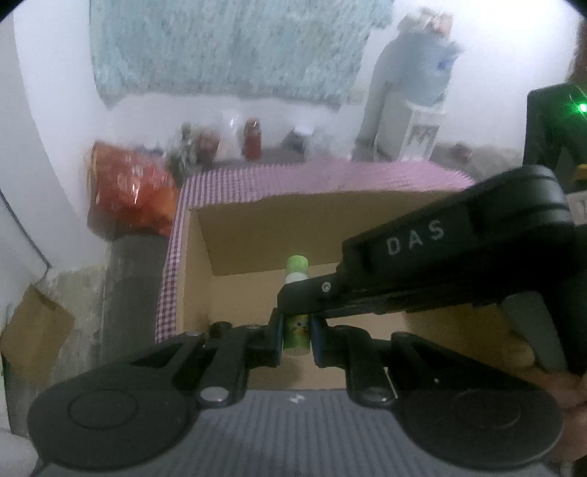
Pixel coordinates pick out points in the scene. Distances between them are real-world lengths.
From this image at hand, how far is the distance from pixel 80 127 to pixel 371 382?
47.29 inches

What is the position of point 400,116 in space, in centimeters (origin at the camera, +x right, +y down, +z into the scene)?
(54.3, -72.0, 119.6)

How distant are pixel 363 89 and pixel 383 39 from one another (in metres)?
0.303

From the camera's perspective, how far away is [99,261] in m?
0.923

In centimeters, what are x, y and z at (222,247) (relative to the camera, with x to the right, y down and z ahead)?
(-7.6, -1.3, 29.4)

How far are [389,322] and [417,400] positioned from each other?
25.3cm

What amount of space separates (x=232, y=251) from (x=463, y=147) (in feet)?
6.245

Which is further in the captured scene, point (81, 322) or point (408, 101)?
point (408, 101)

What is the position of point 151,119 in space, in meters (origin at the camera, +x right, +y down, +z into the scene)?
(-0.680, -0.671, 1.084)

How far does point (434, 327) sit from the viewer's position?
0.285 m

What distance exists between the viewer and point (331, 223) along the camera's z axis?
294 mm

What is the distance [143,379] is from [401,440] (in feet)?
0.217

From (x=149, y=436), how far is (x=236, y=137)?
1.373m

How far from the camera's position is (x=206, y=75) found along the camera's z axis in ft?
3.231

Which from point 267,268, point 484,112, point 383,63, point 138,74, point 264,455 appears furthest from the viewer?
point 484,112

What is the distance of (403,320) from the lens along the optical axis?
296mm

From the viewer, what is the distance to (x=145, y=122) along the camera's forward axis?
42.79 inches

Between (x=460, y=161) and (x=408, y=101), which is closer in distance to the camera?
(x=408, y=101)

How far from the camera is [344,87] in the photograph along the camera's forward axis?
116.5 cm

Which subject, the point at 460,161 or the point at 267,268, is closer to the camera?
the point at 267,268

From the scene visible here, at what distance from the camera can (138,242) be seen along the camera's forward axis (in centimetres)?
98.7

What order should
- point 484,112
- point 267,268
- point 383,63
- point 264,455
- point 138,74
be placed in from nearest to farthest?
1. point 264,455
2. point 267,268
3. point 138,74
4. point 383,63
5. point 484,112

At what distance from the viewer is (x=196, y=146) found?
3.971 ft
